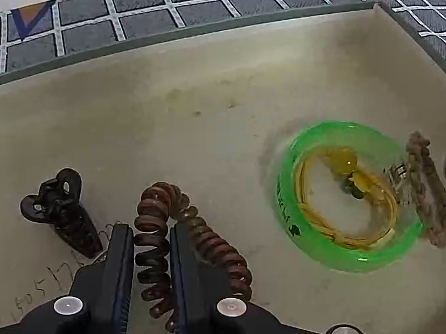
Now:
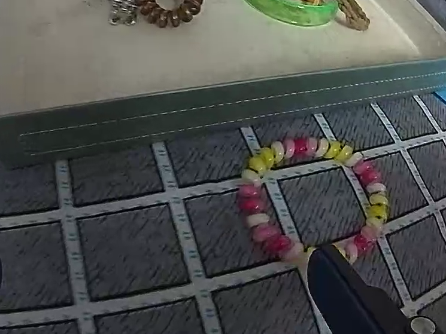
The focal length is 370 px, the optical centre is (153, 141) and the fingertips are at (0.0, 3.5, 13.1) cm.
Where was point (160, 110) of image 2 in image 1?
out of view
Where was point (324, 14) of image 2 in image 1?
[405, 243]
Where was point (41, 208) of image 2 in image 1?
out of view
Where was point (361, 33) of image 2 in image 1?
out of view
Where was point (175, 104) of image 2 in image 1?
out of view
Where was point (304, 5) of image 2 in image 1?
[377, 239]
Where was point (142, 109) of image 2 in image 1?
out of view
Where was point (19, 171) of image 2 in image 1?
out of view
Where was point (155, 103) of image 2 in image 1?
out of view
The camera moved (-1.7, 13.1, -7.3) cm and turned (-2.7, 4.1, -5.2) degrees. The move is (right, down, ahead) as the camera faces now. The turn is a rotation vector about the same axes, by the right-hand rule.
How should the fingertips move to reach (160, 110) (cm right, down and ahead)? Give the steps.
In image 1: out of view, so can't triangulate
Depth ≈ 14.2 cm
Right of the camera = (x - centre x) · depth / focal length = (160 - 153) · 14.2 / 370 = 0.3 cm
Down from the camera = (y - centre y) · depth / focal length = (110 - 141) · 14.2 / 370 = -1.2 cm
From the fingertips = (right, down, depth) - fingertips = (0.3, -1.2, 14.2) - (0.0, 3.5, 13.1) = (0.3, -4.7, 1.1) cm
Is that point where the fingertips would close? no
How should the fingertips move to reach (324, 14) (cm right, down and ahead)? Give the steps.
In image 1: (405, 243)
Lens distortion: too large to triangulate
Depth ≈ 21.4 cm
Right of the camera ≈ 11.2 cm
Down from the camera ≈ -8.4 cm
From the fingertips = (right, down, depth) - fingertips = (11.2, -8.4, 21.4) - (0.0, 3.5, 13.1) = (11.2, -11.9, 8.3) cm
Is that point where the fingertips would close? no
